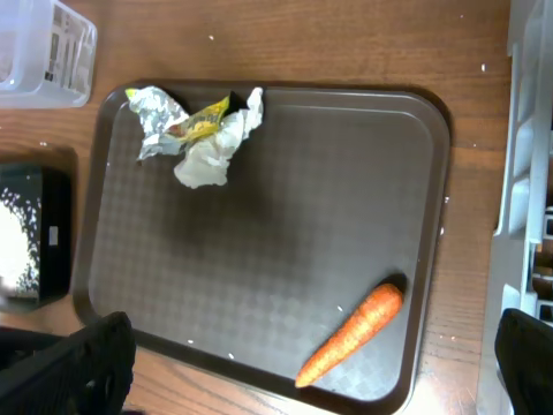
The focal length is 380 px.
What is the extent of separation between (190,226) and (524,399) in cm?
38.1

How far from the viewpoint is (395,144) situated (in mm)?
340

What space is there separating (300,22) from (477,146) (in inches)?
8.64

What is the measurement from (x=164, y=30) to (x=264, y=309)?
1.149 ft

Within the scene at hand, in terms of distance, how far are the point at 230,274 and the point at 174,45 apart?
0.279 metres

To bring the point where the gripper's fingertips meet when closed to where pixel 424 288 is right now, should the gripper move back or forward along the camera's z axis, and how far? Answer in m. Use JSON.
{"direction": "forward", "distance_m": 0.227}

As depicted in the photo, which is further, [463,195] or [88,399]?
[463,195]

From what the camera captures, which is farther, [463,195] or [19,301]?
[19,301]

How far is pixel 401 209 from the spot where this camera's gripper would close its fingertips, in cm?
26.5

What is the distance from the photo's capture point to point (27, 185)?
21.23 inches

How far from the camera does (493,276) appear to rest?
288 mm

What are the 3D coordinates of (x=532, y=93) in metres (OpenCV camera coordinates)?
(0.163, -0.072, 0.223)

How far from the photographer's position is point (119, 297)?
0.466 m

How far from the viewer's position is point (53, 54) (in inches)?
17.61

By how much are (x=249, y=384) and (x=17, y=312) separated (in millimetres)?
363

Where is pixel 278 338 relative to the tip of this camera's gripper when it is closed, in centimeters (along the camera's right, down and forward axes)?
(-0.5, 9.8, 28.4)

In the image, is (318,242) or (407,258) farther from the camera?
(318,242)

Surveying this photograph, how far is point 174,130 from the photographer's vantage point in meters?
0.414

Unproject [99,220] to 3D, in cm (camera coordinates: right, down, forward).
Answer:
(-22.0, 1.7, 48.5)

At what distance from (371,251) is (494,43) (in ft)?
0.704

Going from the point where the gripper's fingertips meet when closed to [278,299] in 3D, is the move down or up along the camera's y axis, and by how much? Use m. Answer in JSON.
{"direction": "down", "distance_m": 0.058}

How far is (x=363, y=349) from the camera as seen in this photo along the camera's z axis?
34.2 cm

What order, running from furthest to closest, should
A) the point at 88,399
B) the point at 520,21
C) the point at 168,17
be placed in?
the point at 168,17, the point at 520,21, the point at 88,399

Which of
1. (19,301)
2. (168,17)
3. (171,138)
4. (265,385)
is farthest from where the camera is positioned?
(19,301)

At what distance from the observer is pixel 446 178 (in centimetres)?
32.0

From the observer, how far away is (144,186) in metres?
0.459

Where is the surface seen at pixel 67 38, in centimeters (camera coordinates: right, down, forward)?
(-24.8, -20.2, 46.3)
